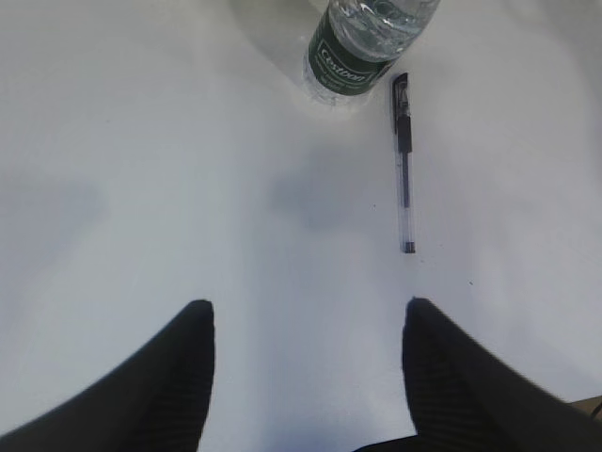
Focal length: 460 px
(1) how much do we translate the arm in the plane normal to the approach direction to target the bottle at [367, 42]
(Unit: centimeters) Use signs: + is right and up.
Solution: 3.8, 6.6
(2) How far ahead of the fingertips is the bottle at [367, 42], measured along the gripper's pointing direction in centimeters?
Solution: 20.6
